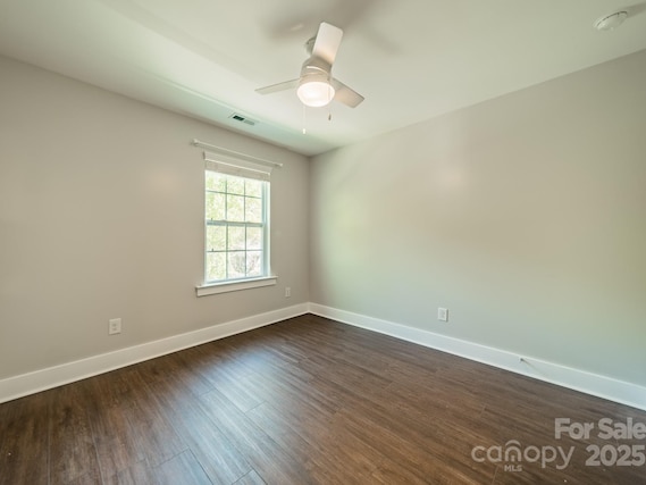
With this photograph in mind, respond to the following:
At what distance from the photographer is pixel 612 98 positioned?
6.69ft

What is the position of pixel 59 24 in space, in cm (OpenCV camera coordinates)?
(-161, -133, 152)

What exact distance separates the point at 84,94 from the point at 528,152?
3.76 metres

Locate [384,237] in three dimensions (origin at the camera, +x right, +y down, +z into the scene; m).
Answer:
(0.74, -0.06, 3.29)

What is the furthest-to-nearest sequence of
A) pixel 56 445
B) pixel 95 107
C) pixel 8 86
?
pixel 95 107 > pixel 8 86 > pixel 56 445

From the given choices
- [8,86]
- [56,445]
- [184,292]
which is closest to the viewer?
[56,445]

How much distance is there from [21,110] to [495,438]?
3.87m

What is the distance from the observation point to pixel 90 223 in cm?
211

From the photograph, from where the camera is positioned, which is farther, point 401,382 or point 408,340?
point 408,340

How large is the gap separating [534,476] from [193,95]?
137 inches

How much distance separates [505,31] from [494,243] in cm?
162

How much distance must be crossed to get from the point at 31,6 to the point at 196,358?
107 inches

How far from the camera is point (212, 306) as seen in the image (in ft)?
9.65

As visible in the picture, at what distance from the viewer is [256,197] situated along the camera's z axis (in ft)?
11.4

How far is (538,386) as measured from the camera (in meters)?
2.19

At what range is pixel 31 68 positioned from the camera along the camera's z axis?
184 centimetres

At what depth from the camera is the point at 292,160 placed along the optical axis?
3.84 meters

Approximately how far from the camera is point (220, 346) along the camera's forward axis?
9.01 ft

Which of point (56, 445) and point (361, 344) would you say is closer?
point (56, 445)

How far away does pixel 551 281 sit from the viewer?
7.48ft

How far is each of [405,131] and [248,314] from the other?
2.91 metres

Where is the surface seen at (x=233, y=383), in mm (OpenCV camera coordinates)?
(-732, 1132, 2080)

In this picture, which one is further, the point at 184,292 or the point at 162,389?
the point at 184,292
